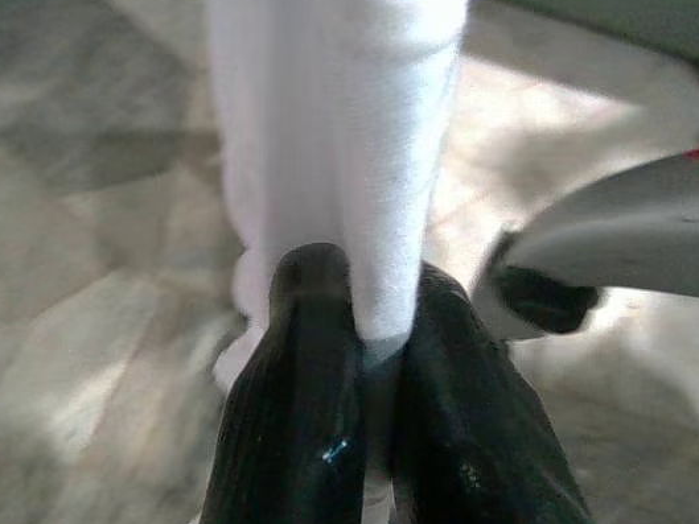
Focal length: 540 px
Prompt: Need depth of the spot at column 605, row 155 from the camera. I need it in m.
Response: 0.929 metres from the camera.

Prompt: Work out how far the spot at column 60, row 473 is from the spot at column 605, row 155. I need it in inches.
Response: My estimate is 38.1 inches.

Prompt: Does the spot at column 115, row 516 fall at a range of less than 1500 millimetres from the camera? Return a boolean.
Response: True

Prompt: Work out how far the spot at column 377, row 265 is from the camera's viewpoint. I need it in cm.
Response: Roughly 6.6 centimetres from the viewpoint.

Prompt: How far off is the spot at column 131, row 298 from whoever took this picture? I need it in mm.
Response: Approximately 755 millimetres.

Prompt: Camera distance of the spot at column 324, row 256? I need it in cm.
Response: Roughly 7.7 centimetres.

